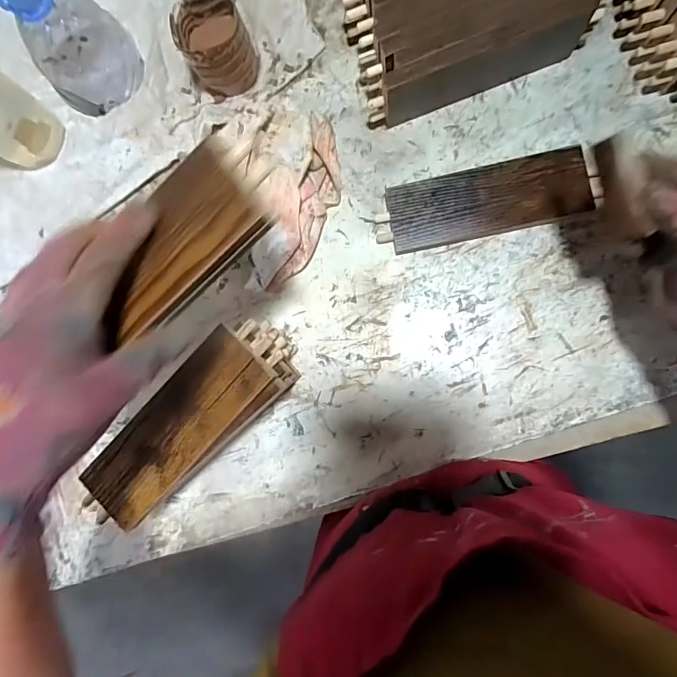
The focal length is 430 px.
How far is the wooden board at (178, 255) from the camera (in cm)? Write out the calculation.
Edges: (252, 186), (104, 336)
Actual span ~ 12.1 cm
Span in pixels = sqrt((252 - 104)**2 + (336 - 186)**2) = 211 px
Depth = focal length * actual span / span in pixels = 430 * 12.1 / 211 = 24.7 cm
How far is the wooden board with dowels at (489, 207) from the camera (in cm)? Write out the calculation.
Edges: (388, 223), (590, 178)
Actual span ~ 19.6 cm
Span in pixels = sqrt((590 - 388)**2 + (223 - 178)**2) = 207 px
Depth = focal length * actual span / span in pixels = 430 * 19.6 / 207 = 40.7 cm
